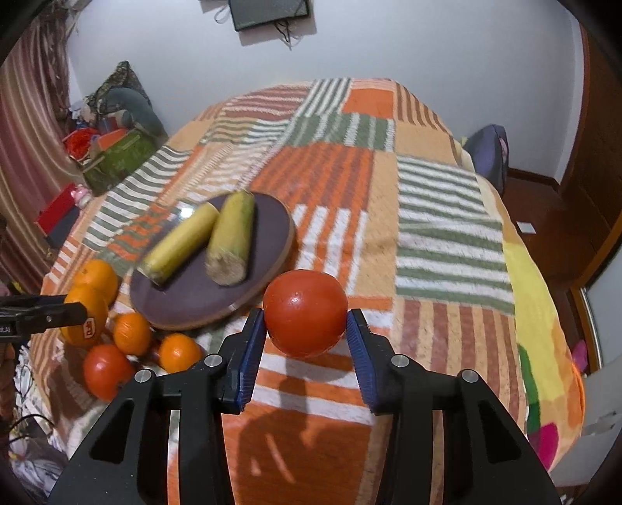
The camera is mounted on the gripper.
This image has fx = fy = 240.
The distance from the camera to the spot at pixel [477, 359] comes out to 129 millimeters.
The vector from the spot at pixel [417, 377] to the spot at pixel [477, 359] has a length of 114 millimeters.
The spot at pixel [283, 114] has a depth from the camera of 481 millimeters.
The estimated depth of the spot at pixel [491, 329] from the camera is 143 millimeters.
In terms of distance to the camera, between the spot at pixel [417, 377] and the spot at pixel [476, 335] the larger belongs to the spot at pixel [476, 335].
